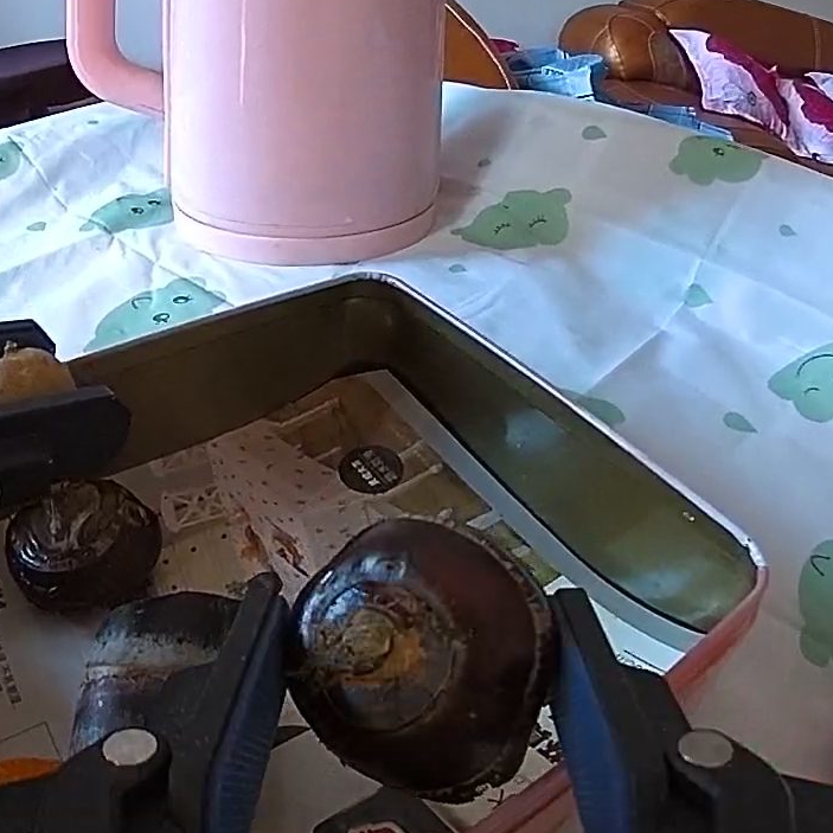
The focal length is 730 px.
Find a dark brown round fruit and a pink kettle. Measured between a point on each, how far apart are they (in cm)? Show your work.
Dark brown round fruit: pixel (421, 665), depth ≈ 10.0 cm
Pink kettle: pixel (302, 19), depth ≈ 26.7 cm
Difference across the image ≈ 20.6 cm
Depth difference = 26.7 − 10.0 = 16.7 cm
Total distance = √(difference across the image² + depth difference²) = √(20.6² + 16.7²) = 26.5 cm
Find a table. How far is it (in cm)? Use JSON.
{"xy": [815, 267], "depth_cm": 30.0}
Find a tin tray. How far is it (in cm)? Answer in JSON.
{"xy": [485, 363], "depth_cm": 19.8}
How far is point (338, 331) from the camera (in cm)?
22.7
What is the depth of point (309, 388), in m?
0.237
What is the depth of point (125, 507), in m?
0.168
